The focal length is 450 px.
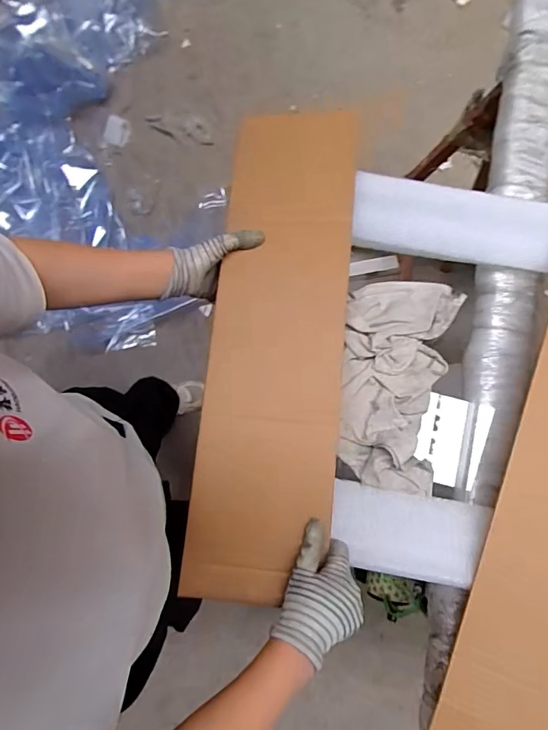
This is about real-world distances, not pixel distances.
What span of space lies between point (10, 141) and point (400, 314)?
156.4 centimetres

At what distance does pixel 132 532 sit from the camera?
0.375m

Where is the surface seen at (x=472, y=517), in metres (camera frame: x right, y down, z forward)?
(0.242, 0.186, 0.550)

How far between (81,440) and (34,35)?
1.832 m

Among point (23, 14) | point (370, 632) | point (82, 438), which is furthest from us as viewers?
point (23, 14)

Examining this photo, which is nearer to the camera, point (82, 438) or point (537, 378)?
point (82, 438)

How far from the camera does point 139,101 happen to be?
5.326ft

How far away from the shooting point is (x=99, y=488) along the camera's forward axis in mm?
344

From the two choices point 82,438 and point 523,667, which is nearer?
point 82,438

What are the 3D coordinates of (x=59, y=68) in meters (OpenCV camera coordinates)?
(-0.722, -0.999, 1.477)

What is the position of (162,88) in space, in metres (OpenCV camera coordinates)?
(-0.411, -1.022, 1.625)

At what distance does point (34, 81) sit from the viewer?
1.503m

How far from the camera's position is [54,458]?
0.311m

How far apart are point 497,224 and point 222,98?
136.5cm

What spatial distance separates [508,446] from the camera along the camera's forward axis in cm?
60.2

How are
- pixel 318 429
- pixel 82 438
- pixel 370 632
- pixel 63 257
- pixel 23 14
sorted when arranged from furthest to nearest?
pixel 23 14 → pixel 370 632 → pixel 318 429 → pixel 63 257 → pixel 82 438

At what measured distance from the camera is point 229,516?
540mm

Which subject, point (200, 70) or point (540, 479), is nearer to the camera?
point (540, 479)

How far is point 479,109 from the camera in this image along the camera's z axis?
34.25 inches

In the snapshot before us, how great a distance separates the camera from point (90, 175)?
1.531m

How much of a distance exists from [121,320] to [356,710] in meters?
1.360

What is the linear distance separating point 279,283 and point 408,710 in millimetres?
1314

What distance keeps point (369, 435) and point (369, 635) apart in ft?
3.557
